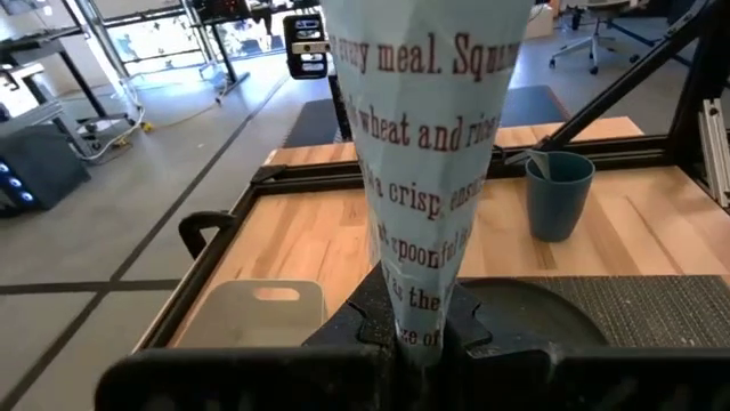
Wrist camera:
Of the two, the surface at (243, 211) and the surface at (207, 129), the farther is the surface at (207, 129).
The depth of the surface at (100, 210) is two hundred sixty-three centimetres.
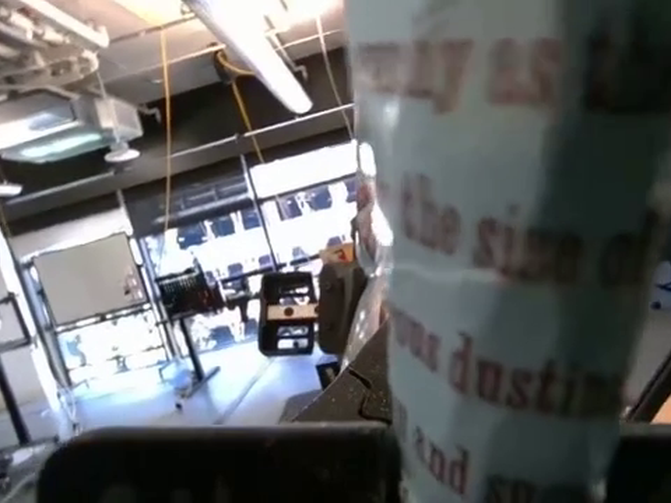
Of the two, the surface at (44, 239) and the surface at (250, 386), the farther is the surface at (44, 239).
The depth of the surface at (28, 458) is three hundred fifty-one centimetres.
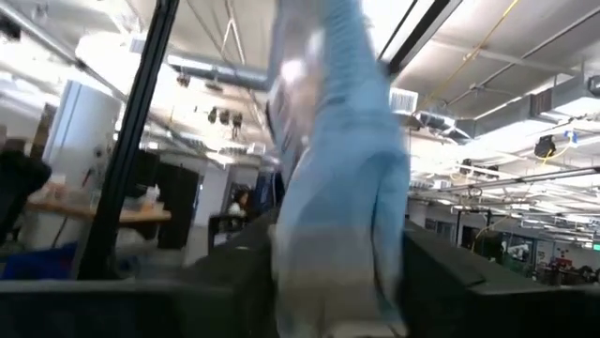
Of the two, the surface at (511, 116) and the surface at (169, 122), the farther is the surface at (169, 122).
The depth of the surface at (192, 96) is four hundred twenty-four centimetres.
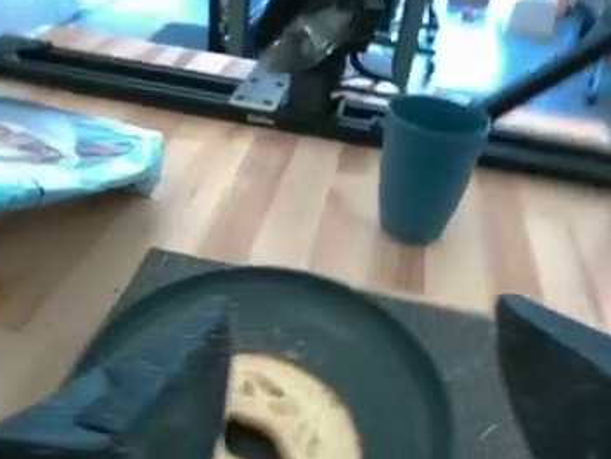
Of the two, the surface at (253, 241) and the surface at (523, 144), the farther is the surface at (523, 144).
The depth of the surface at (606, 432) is seven centimetres.
